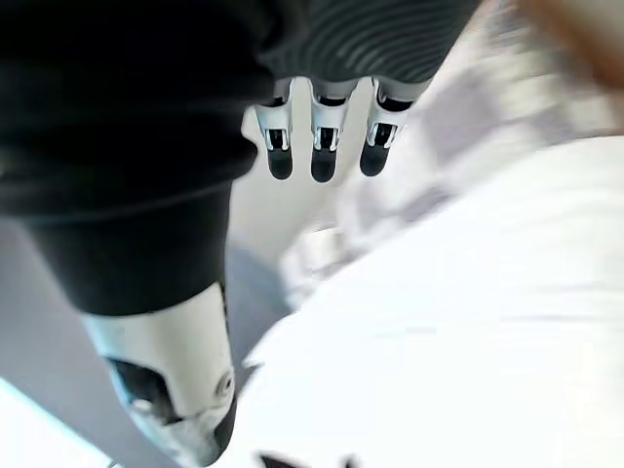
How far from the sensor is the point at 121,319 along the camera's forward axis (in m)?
0.067

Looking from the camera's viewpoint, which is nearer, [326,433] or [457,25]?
[457,25]

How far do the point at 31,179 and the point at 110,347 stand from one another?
0.041 meters

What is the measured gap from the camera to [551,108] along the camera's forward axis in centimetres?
40.3

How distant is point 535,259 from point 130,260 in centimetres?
36.2

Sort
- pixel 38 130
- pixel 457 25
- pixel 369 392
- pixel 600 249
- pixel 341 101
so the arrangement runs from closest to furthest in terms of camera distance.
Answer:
1. pixel 38 130
2. pixel 457 25
3. pixel 341 101
4. pixel 600 249
5. pixel 369 392

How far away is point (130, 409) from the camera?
0.081m

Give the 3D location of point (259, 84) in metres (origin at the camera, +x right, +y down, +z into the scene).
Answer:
(-0.009, -0.033, 0.061)

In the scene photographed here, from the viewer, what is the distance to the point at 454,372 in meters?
0.303

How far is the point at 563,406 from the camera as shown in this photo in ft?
0.691

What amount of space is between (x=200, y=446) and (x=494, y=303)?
12.50 inches

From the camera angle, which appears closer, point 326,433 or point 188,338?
point 188,338

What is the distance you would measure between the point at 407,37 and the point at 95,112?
0.071 metres

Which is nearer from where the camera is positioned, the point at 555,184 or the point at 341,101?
the point at 341,101

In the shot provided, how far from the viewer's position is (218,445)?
10.9 cm

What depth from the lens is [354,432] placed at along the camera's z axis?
37.0 centimetres

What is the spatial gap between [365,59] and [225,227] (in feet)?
0.185

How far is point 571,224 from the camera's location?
0.291 m

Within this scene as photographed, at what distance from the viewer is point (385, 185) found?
2.342 feet

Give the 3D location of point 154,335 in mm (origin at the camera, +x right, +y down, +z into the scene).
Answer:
(-35, 21, 70)

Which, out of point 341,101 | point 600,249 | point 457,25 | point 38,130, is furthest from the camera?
point 600,249

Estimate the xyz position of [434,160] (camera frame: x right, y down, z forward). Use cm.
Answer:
(25.5, -16.7, 57.7)

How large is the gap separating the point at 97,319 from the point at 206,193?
0.127 feet
